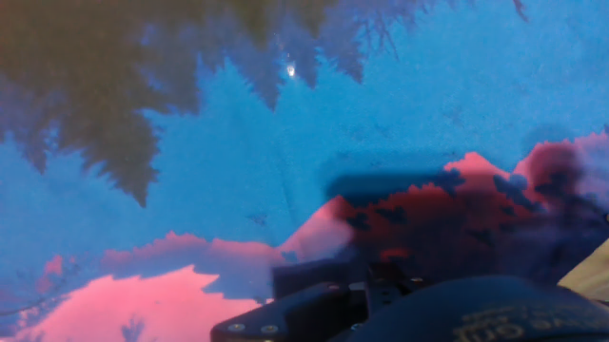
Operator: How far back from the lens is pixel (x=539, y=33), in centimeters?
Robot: 22.8 centimeters
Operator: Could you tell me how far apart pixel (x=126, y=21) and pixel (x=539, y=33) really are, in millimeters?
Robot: 217 millimeters
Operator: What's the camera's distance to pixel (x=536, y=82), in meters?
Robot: 0.231 meters
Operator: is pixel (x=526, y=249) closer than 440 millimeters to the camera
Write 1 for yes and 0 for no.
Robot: 1
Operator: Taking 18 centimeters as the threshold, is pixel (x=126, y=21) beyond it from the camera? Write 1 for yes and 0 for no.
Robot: 1
